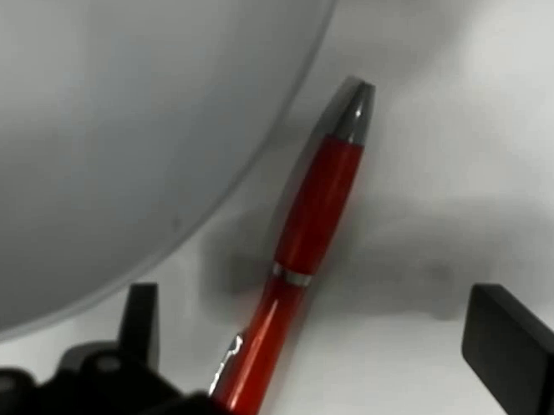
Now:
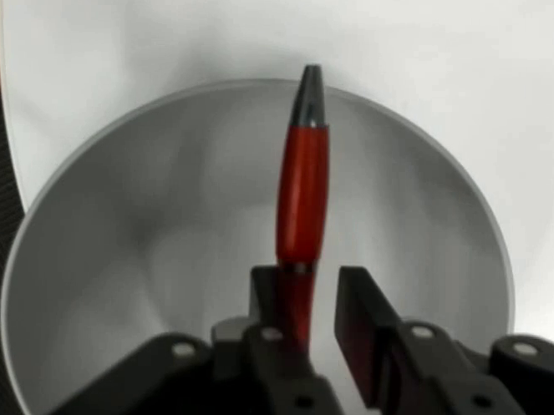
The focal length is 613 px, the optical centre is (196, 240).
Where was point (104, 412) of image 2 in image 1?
on the gripper
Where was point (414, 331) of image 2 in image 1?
on the gripper
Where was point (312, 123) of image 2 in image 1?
moved
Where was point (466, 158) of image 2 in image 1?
out of view
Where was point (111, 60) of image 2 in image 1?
out of view
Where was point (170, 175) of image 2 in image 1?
out of view
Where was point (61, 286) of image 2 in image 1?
out of view
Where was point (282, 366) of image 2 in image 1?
on the gripper
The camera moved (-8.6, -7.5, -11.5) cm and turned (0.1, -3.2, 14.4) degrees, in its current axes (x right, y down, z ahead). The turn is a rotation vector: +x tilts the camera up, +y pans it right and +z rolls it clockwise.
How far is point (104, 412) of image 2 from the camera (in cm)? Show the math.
Same point in image 1: it moves with the camera, so can't triangulate
Depth ≈ 10.1 cm
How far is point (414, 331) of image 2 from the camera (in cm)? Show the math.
Same point in image 1: it moves with the camera, so can't triangulate
Depth ≈ 12.9 cm
